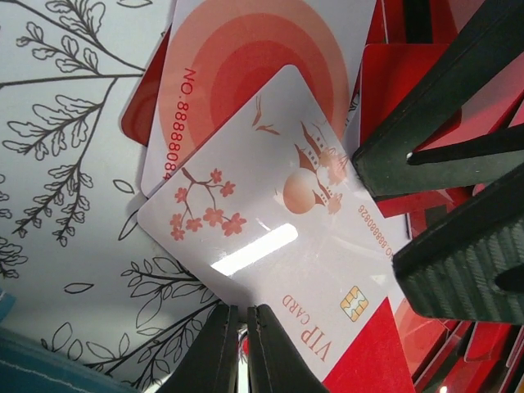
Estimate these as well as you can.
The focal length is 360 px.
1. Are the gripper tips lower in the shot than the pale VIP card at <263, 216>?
yes
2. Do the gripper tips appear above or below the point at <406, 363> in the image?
above
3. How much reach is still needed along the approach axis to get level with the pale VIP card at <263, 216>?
1.1 centimeters
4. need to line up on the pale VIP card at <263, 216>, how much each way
0.5 centimeters to the right, 2.7 centimeters up
